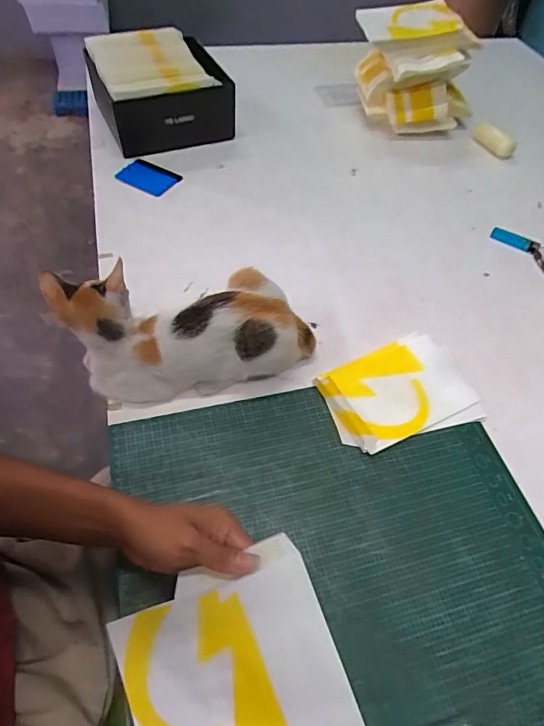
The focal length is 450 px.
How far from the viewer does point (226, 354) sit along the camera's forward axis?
0.532 metres

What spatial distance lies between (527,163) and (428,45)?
29.7 centimetres

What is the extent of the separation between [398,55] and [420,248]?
0.379 meters

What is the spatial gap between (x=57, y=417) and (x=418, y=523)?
3.766 ft

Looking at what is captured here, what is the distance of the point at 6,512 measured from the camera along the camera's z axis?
0.420m

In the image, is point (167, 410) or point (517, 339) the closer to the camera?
point (167, 410)

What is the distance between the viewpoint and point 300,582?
371 millimetres

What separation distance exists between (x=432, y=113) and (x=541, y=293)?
432 mm

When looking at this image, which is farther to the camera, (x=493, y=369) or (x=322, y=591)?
(x=493, y=369)

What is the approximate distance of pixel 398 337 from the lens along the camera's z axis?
0.635 metres

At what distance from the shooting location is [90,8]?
1937mm

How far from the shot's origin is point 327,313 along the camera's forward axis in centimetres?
67.3

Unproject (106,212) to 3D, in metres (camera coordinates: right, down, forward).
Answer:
(-0.316, -0.287, 0.869)

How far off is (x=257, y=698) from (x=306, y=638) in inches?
2.42

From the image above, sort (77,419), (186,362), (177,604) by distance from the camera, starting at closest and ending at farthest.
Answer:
(177,604) → (186,362) → (77,419)

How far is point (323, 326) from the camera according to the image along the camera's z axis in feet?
2.141

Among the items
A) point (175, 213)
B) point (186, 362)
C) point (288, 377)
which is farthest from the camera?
point (175, 213)

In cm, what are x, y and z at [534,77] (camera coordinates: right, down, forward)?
(62.2, -67.5, 107.6)

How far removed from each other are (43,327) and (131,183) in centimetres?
95.1

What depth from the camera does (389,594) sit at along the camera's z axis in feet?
1.487

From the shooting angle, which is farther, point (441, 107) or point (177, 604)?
point (441, 107)

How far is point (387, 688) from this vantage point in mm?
407

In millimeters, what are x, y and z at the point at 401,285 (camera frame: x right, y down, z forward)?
(203, -121, 715)
